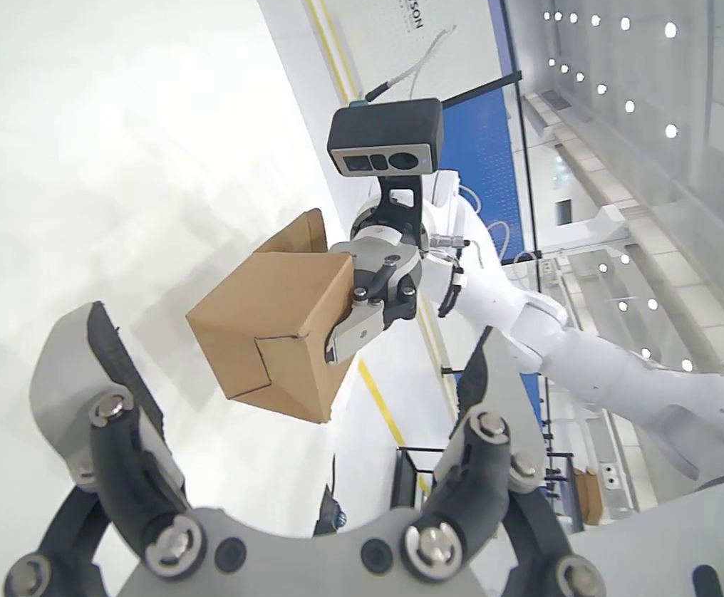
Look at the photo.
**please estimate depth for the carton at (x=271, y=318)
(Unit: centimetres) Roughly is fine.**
18 cm

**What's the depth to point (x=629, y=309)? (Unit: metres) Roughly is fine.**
5.21 m

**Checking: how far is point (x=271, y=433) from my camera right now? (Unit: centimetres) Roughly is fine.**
37 cm

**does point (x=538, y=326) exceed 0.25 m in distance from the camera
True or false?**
true

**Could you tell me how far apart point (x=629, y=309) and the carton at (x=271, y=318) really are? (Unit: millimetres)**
6295 mm

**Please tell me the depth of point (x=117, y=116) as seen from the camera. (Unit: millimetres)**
240 mm

